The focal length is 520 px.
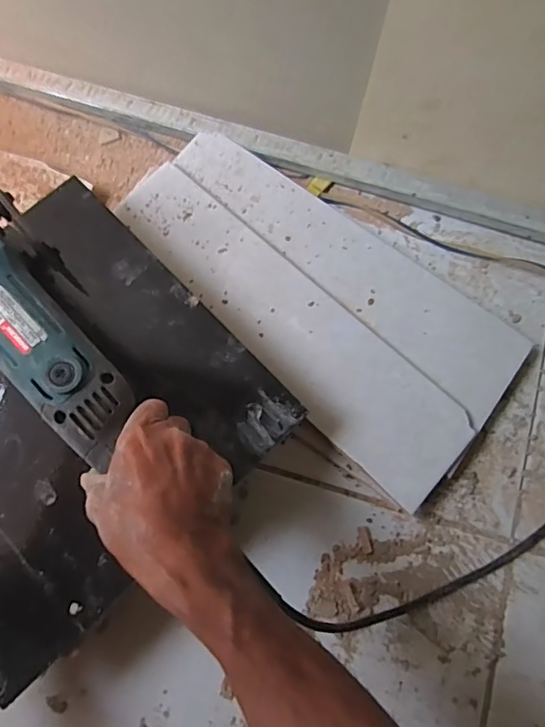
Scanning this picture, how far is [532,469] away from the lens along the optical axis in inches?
19.50

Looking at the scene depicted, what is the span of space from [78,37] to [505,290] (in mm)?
514

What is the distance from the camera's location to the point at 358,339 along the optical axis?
48.6cm

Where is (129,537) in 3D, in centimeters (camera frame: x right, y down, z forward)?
(-8.3, 10.1, 30.4)

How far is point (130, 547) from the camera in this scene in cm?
30.2

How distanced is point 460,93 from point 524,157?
0.092 m

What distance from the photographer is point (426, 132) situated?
0.509 m

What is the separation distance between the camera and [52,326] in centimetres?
35.9

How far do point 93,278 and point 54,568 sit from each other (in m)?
0.227

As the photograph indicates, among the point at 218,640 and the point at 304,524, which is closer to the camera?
the point at 218,640

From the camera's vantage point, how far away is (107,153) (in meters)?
0.566

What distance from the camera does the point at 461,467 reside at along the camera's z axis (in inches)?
19.34

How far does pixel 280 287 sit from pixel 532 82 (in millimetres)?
276

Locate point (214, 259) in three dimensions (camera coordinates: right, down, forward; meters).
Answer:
(-0.056, -0.101, 0.499)

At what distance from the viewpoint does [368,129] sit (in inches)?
20.63

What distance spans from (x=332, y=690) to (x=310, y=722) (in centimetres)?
2.1

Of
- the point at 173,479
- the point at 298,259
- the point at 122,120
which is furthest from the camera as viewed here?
the point at 122,120

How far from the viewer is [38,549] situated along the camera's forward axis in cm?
38.6

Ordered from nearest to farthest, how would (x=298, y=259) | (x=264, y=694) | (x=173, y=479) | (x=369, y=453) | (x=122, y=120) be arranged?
1. (x=264, y=694)
2. (x=173, y=479)
3. (x=369, y=453)
4. (x=298, y=259)
5. (x=122, y=120)

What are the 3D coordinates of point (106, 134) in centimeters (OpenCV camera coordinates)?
(-18.2, -25.2, 57.0)

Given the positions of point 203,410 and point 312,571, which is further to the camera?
point 312,571

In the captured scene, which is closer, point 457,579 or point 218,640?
point 218,640

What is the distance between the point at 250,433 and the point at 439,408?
18.2cm
